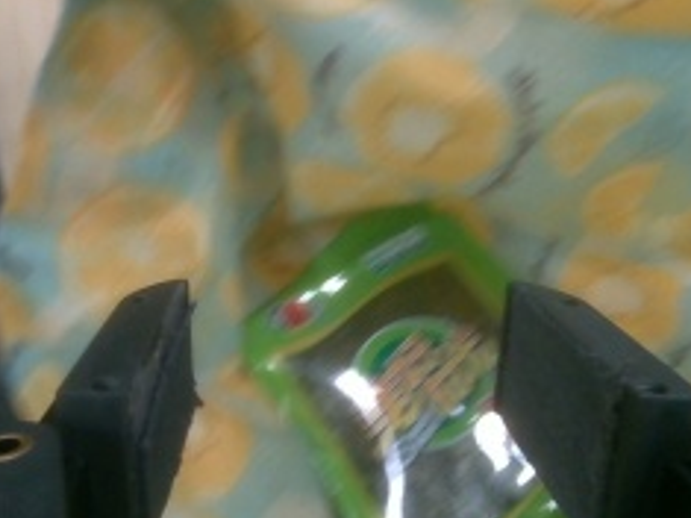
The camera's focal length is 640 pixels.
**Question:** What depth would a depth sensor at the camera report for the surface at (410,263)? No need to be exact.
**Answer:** Maybe 26 centimeters.

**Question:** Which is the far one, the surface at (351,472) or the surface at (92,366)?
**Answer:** The surface at (351,472) is farther.

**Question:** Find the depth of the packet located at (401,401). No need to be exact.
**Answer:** I'd say 23 centimeters.

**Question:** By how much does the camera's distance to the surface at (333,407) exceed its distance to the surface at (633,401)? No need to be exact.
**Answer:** by 16 centimeters

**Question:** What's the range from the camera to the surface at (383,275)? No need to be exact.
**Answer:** Looks like 26 centimeters.

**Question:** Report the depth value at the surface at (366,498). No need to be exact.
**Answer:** 21 centimeters, roughly.

